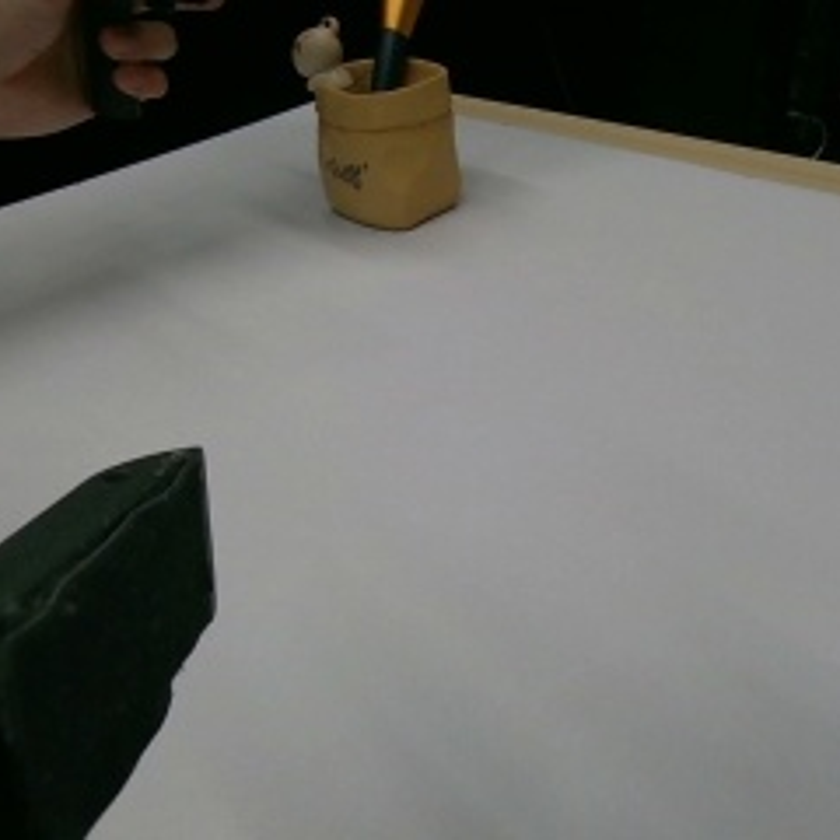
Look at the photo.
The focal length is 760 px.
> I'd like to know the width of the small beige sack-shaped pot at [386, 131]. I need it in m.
Approx. 0.08 metres.
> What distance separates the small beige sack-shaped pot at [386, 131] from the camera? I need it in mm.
Approx. 401 millimetres.
